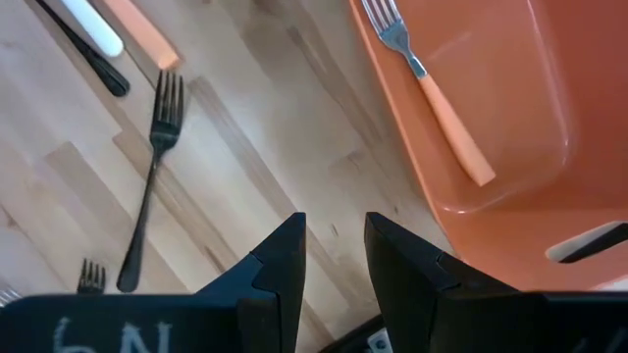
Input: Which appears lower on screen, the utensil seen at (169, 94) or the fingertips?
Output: In the image, the fingertips appear lower than the utensil seen at (169, 94).
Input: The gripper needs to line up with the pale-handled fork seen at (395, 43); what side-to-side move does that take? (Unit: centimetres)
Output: Roughly 5.9 centimetres to the right for the pale-handled fork seen at (395, 43).
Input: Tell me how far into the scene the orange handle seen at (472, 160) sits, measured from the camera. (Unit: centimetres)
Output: Roughly 28.3 centimetres.
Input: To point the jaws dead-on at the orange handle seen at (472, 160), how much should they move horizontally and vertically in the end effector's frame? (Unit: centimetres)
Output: The alignment correction needed for the orange handle seen at (472, 160) in gripper coordinates is 13.0 centimetres to the right and 3.1 centimetres down.
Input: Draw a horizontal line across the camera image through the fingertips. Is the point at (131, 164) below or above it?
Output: The point at (131, 164) appears above the fingertips in the camera image.
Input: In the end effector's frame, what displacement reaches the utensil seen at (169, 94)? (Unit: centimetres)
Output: Should be 13.4 centimetres to the left, 2.4 centimetres up and 18.6 centimetres forward.
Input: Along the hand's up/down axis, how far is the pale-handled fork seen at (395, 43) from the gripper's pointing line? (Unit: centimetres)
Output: Estimate: 6.5 centimetres up.
